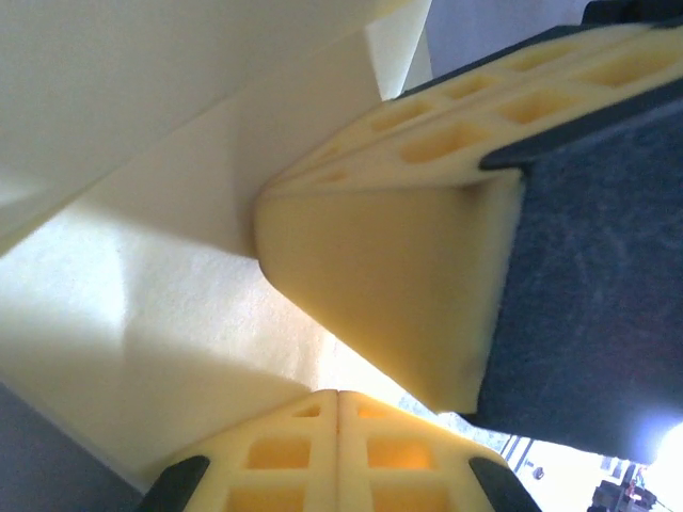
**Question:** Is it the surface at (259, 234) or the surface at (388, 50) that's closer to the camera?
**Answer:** The surface at (259, 234)

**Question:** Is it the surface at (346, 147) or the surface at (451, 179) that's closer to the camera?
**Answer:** The surface at (451, 179)

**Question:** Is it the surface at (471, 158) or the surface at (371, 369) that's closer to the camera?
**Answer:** The surface at (471, 158)

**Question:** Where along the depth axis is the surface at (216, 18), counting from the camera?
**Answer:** 0.058 m

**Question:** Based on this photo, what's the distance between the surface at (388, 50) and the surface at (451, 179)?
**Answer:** 0.057 m

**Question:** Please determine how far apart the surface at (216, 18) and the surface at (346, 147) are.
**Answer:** 0.026 m

